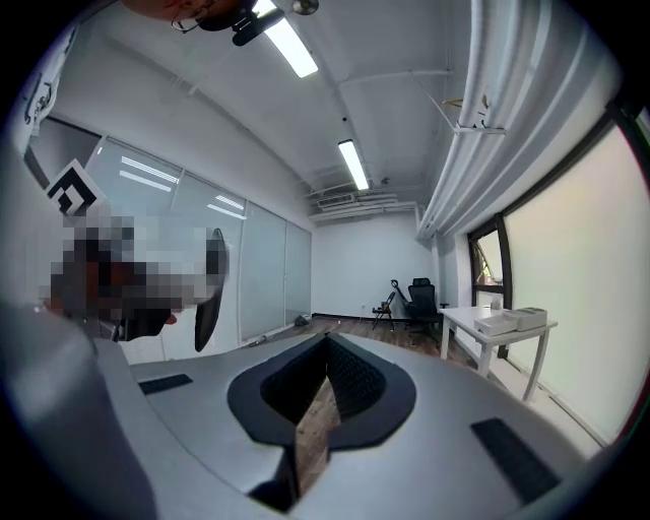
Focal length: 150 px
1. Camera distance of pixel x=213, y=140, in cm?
163.0 cm.
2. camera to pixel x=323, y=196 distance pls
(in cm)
389.6 cm.
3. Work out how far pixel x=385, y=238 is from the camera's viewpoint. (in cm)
366.0 cm.
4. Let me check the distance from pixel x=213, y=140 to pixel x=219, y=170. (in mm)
484 mm.
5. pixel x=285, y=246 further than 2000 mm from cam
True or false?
True.
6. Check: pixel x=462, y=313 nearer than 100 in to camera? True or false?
True.
